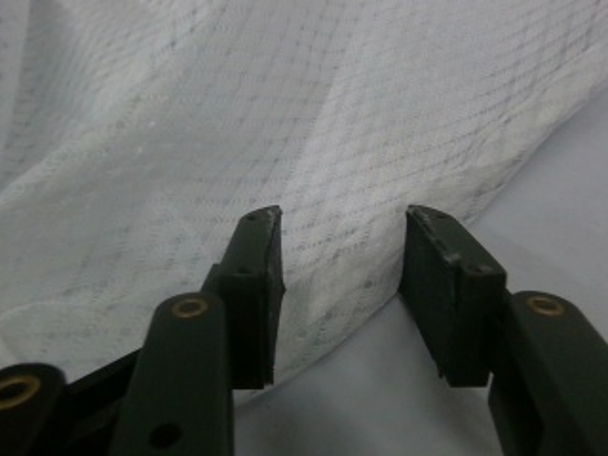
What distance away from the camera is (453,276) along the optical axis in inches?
2.84

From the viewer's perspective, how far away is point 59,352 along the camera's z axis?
0.111 metres

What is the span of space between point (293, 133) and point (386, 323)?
3.10 inches

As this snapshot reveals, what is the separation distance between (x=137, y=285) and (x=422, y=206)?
0.274 feet

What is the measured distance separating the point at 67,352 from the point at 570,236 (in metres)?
0.138

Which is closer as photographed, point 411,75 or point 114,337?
point 114,337

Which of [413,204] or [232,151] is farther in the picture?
[232,151]

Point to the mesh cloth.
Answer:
(206, 124)

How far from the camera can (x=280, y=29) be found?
156 millimetres

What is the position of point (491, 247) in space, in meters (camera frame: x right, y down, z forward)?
(0.052, 0.005, 0.111)

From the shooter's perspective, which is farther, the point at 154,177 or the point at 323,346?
the point at 154,177

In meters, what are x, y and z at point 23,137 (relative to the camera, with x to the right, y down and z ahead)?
(-0.115, -0.037, 0.173)

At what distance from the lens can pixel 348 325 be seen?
0.337ft

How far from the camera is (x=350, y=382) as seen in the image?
0.344ft

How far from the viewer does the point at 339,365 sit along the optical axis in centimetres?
10.7

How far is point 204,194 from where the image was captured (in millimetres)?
135

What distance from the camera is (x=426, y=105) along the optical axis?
13.7 cm

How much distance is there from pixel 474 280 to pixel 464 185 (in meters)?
0.045
